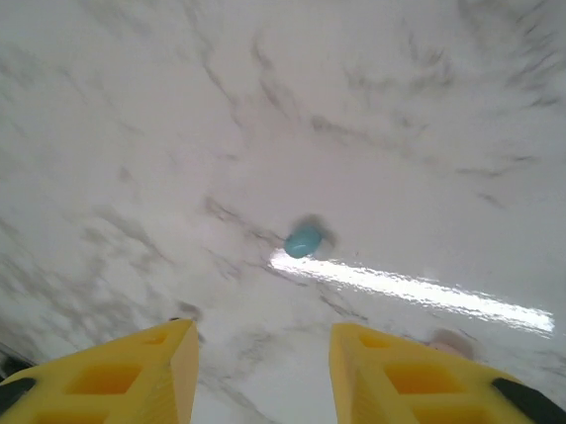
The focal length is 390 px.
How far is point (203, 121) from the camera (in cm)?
24.4
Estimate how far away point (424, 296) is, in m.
0.20
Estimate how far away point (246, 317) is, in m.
0.27
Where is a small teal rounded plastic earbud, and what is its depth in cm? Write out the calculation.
Pixel: (303, 243)
Endpoints: (290, 255), (317, 228)
Apparent size = √((317 − 290)² + (255 − 228)²) = 38 px
Actual size ≈ 2.1 cm
Depth = focal length × actual size ÷ apparent size = 390 × 2.1 ÷ 38 = 21.6 cm
